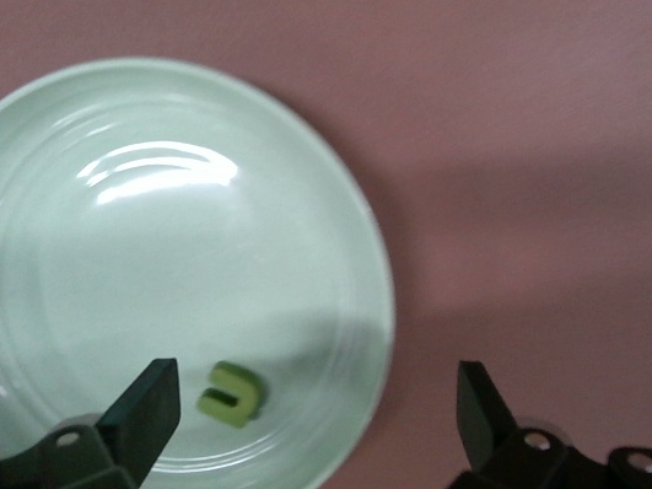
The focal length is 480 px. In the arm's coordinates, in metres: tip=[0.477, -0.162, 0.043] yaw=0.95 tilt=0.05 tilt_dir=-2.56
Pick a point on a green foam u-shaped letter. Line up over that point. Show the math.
Green foam u-shaped letter: pixel (233, 393)
Going straight down, the gripper lands at: (328, 344)
Error right in the picture: about -0.042 m
Error up in the picture: about -0.022 m
Picture right, in the arm's axes = (cos(yaw), sin(yaw)) = (cos(0.95), sin(0.95)) = (0.582, 0.813)
Picture up, in the arm's axes = (-sin(yaw), cos(yaw)) = (-0.813, 0.582)
Move = error right * picture right + error up * picture up = -0.042 * (0.582, 0.813) + (-0.022) * (-0.813, 0.582) = (-0.007, -0.047) m
New position = tip + move = (0.477, -0.162) + (-0.007, -0.047) = (0.470, -0.209) m
Distance to move = sqrt((-0.007)^2 + (-0.047)^2) = 0.048 m
Lined up already (within 0.02 m)? 0.048 >= 0.02, so no
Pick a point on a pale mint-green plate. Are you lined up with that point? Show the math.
Pale mint-green plate: pixel (62, 264)
Going straight down, the gripper lands at: (328, 344)
Error right in the picture: about -0.120 m
Error up in the picture: about 0.034 m
Picture right, in the arm's axes = (cos(yaw), sin(yaw)) = (cos(0.95), sin(0.95)) = (0.582, 0.813)
Picture up, in the arm's axes = (-sin(yaw), cos(yaw)) = (-0.813, 0.582)
Move = error right * picture right + error up * picture up = -0.120 * (0.582, 0.813) + 0.034 * (-0.813, 0.582) = (-0.097, -0.078) m
New position = tip + move = (0.477, -0.162) + (-0.097, -0.078) = (0.380, -0.240) m
Distance to move = sqrt((-0.097)^2 + (-0.078)^2) = 0.124 m
Lined up (within 0.02 m)? 0.124 >= 0.02, so no
